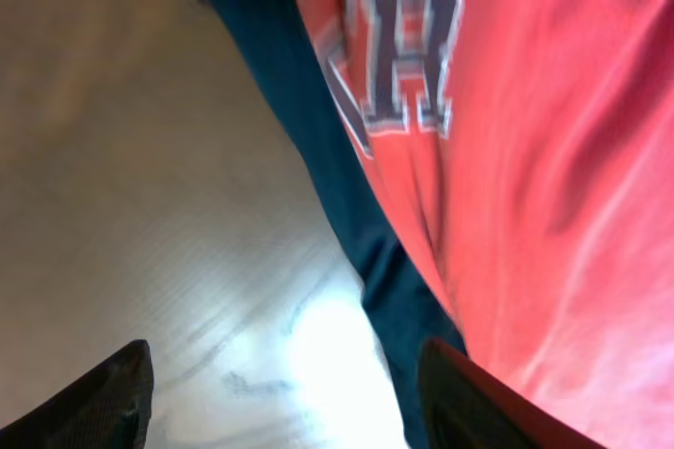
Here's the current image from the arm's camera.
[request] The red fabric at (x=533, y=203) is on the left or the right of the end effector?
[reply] Right.
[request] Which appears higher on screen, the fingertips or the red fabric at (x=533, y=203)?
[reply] The red fabric at (x=533, y=203).
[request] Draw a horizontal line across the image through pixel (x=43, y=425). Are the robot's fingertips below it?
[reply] No.
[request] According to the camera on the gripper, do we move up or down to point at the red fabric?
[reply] Up.
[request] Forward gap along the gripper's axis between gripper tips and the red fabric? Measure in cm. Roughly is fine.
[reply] Approximately 7 centimetres.
